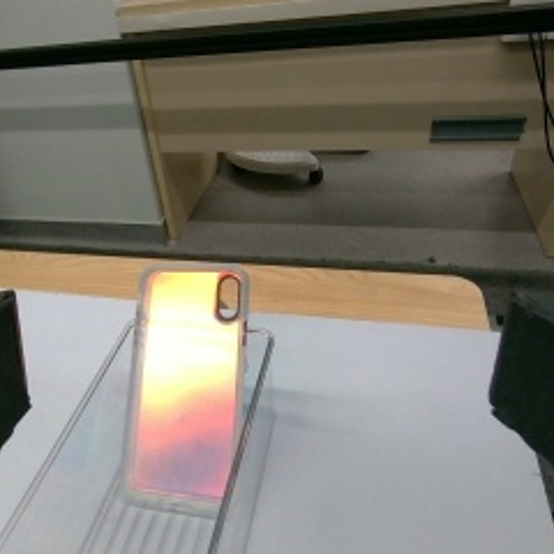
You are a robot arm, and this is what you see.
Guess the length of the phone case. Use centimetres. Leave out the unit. 15.2
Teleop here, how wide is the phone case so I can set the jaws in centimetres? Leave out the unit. 7.1
